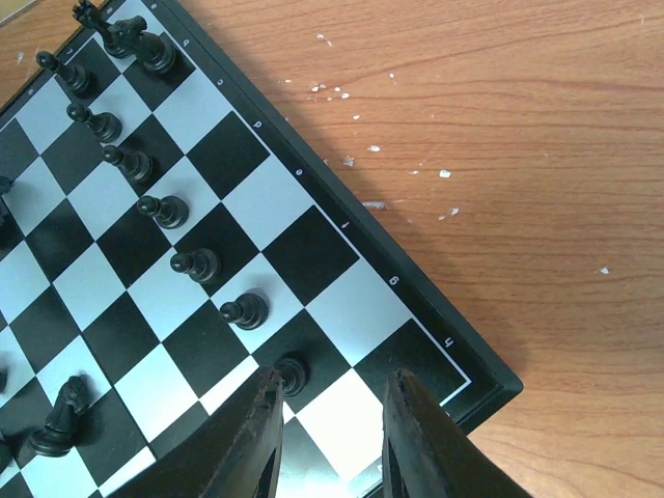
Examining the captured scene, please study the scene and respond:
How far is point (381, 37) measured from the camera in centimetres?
19.8

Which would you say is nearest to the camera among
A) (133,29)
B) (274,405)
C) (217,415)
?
(217,415)

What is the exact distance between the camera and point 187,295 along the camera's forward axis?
0.18 m

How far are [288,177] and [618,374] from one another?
0.512ft

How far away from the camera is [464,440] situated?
0.06 meters

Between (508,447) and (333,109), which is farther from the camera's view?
(333,109)

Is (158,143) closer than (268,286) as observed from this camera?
No

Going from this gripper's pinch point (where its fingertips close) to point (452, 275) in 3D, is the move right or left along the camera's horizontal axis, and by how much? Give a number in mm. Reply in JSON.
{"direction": "right", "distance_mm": 51}

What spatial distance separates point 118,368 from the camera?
18.8cm

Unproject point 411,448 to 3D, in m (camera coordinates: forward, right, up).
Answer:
(0.068, 0.013, -0.034)

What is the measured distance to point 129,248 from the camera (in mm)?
196

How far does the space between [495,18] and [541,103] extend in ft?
0.15

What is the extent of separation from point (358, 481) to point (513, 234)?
0.12 meters

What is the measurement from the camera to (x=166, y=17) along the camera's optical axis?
209mm

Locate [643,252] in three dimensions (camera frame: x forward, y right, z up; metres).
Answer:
(0.160, 0.125, -0.002)

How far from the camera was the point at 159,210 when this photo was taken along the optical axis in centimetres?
17.5

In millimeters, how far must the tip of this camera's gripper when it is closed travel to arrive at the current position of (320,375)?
74

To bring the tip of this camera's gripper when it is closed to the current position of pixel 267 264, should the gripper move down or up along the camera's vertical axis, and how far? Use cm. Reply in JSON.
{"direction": "up", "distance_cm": 2.5}

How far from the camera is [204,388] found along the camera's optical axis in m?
0.18

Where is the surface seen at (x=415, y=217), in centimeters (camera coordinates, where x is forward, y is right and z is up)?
(18.3, 3.8, 1.3)

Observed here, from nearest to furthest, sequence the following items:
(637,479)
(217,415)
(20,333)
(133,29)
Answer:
(217,415) → (637,479) → (133,29) → (20,333)

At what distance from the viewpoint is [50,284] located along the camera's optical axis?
0.669ft

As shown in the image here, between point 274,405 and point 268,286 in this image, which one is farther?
point 268,286

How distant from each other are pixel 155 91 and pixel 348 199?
11.7cm

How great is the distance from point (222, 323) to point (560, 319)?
0.468 ft

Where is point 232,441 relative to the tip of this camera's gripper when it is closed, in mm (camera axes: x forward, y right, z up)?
(-37, -16, 5)

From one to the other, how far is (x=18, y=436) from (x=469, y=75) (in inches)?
10.88
